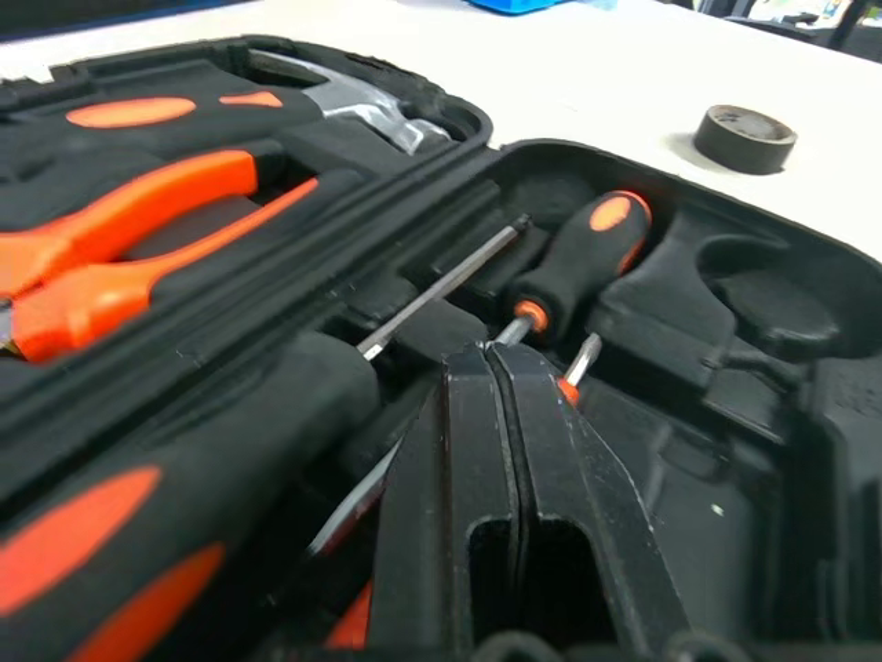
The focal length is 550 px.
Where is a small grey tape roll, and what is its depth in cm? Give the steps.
Pixel: (744, 134)
Edges: (702, 121), (786, 159)
Apparent size = sqrt((786 - 702)**2 + (159 - 121)**2) = 92 px
Actual size ~ 4.8 cm
Depth = focal length * actual size / apparent size = 550 * 4.8 / 92 = 28.7 cm
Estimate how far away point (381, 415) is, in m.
0.119
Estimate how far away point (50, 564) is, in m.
0.073
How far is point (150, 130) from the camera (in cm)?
17.8
